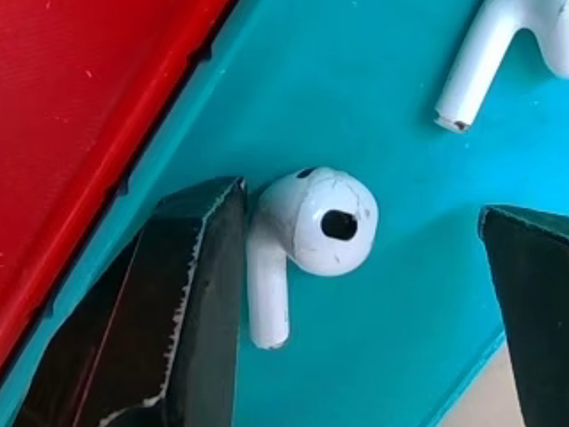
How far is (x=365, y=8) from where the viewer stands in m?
0.09

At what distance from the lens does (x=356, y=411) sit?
11.7cm

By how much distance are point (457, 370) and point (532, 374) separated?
2.6cm

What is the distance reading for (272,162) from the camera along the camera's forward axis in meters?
0.10

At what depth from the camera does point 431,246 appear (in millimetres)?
109

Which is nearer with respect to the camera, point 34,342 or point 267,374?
point 34,342

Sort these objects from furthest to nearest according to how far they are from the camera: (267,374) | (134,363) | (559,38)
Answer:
(267,374)
(559,38)
(134,363)

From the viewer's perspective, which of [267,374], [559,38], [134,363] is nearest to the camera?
[134,363]

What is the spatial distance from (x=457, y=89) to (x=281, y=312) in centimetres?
4.0

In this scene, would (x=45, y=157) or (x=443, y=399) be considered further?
(x=443, y=399)

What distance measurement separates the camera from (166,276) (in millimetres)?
76

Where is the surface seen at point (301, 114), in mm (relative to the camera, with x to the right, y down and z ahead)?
(3, -14, 98)

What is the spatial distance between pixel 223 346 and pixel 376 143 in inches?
1.44

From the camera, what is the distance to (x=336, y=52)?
9.6 cm

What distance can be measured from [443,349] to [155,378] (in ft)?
0.21

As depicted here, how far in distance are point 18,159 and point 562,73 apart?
0.07 meters

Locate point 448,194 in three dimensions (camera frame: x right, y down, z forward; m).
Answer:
(0.025, -0.003, 0.106)

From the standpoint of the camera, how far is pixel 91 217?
85 millimetres

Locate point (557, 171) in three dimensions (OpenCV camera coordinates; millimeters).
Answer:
(43, -7, 108)

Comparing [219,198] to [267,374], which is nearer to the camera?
[219,198]

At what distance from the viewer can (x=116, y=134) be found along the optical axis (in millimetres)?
85

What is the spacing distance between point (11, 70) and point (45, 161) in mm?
12

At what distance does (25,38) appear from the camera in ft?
0.29
